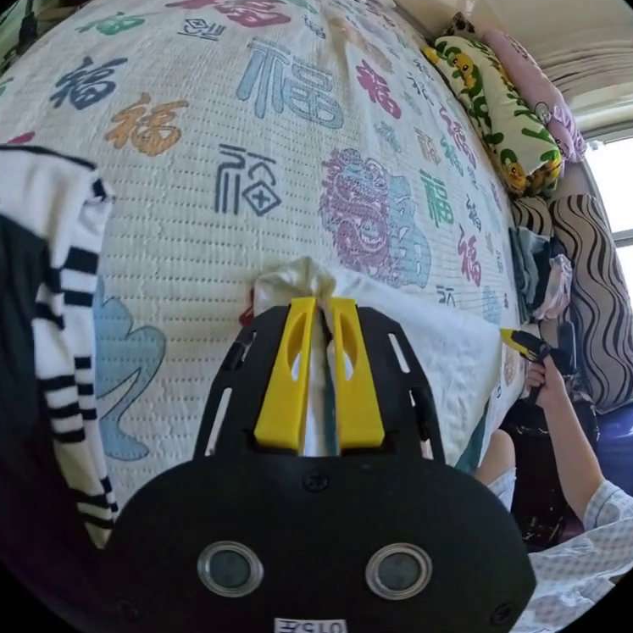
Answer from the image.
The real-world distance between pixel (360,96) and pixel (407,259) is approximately 0.283 metres.
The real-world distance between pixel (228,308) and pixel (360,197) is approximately 0.197 metres.
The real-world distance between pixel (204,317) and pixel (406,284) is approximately 0.241 metres.
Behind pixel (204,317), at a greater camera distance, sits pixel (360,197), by 0.091 metres.
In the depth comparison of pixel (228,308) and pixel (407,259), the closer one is pixel (228,308).
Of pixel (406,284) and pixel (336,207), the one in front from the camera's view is pixel (336,207).
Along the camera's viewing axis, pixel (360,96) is 0.274 metres out.
